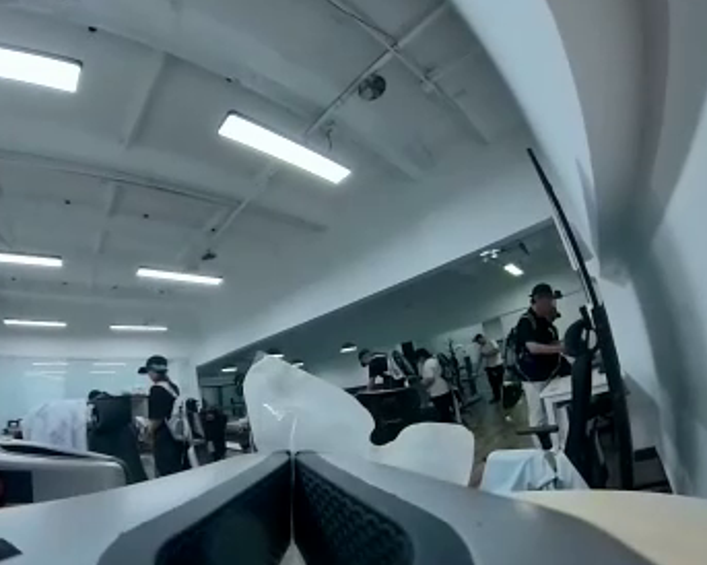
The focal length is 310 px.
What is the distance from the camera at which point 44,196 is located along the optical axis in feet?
8.240

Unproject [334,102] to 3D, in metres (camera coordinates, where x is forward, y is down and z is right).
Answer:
(2.124, -1.331, -0.104)

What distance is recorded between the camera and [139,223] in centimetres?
356.8

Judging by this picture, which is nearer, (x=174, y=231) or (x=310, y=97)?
(x=310, y=97)

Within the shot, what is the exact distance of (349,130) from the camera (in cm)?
271.7

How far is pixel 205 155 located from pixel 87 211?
6.360ft

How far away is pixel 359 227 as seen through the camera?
4053 millimetres

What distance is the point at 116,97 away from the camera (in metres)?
1.817

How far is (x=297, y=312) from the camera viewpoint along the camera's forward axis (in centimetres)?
467.4

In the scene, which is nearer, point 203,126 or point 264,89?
point 264,89

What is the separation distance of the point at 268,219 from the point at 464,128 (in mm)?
2570

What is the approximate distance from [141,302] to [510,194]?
244.92 inches

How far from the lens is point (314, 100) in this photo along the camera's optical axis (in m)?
2.308

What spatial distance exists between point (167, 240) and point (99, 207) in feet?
3.877

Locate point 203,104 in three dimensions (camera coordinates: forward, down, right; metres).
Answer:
(2.176, -1.498, -1.189)

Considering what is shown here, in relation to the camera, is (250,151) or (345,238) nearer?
(250,151)

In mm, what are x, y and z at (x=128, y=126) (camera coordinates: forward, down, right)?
(2067, -1367, -1853)

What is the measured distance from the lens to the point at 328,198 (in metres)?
3.899

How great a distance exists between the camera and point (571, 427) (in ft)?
3.751

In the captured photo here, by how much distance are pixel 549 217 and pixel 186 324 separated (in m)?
5.855

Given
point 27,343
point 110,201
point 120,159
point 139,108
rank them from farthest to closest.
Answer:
point 27,343 > point 110,201 > point 120,159 > point 139,108

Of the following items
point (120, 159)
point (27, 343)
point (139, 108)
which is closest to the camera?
point (139, 108)

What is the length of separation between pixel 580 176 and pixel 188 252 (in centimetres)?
500.2
